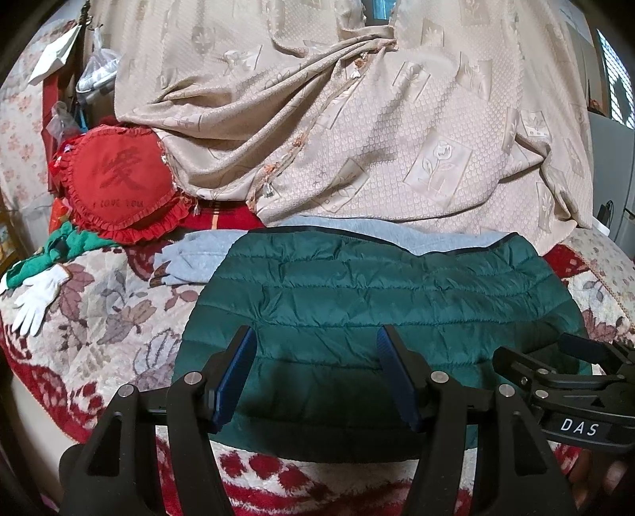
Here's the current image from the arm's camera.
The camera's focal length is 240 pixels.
Who is nearer to the camera, the spot at 220,407 or the beige patterned cloth seen at 357,139? Reply in plain English.
Answer:
The spot at 220,407.
Measure how far the green quilted jacket seen at 377,314 and the pale blue garment seen at 206,258 are from each other. Answer in cm. Reply in plain English.
Answer:
Looks like 33.6 cm.
How far is the spot at 203,317 to the beige patterned cloth seen at 357,139? Answer in cm. Reply in plain English.
Answer:
It comes to 41.6 cm.
The pale blue garment seen at 206,258 closer than the green quilted jacket seen at 377,314?
Answer:
no
